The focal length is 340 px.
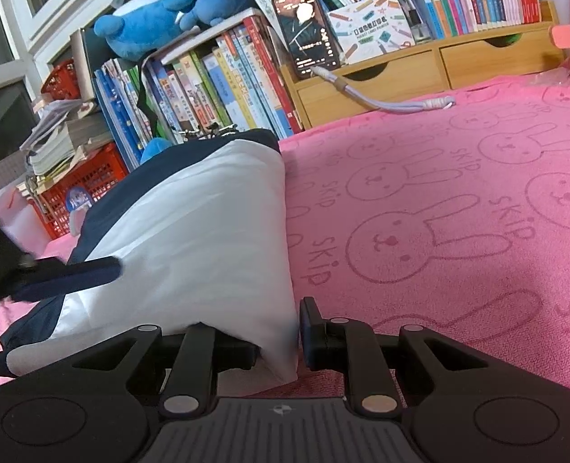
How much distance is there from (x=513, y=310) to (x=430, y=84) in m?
0.428

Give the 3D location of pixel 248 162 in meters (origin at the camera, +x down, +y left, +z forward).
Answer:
(-0.058, 0.030, 0.280)

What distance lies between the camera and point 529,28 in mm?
359

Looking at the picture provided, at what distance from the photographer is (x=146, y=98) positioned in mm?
566

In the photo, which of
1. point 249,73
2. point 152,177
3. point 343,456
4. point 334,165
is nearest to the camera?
point 343,456

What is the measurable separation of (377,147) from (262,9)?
34.9 cm

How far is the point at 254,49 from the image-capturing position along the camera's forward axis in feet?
1.684

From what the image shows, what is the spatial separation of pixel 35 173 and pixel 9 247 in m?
0.690

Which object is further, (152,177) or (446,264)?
(152,177)

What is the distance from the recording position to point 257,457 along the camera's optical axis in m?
0.044

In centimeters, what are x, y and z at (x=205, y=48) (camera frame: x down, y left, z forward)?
(-32.9, 14.2, 53.3)

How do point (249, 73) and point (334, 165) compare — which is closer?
point (334, 165)

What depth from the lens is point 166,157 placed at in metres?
0.327

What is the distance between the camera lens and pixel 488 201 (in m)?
0.202

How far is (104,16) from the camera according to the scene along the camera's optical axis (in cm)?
46.4

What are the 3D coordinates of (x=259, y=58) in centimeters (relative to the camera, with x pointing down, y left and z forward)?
(-29.4, 4.3, 52.0)

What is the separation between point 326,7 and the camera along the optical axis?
0.479 metres

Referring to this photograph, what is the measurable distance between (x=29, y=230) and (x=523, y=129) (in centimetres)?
99.7

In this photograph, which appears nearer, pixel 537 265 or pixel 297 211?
pixel 537 265

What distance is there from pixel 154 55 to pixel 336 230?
1.657ft

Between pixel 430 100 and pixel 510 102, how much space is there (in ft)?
0.381

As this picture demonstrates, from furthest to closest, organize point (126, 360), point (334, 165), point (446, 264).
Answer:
point (334, 165) → point (446, 264) → point (126, 360)

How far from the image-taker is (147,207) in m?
0.242
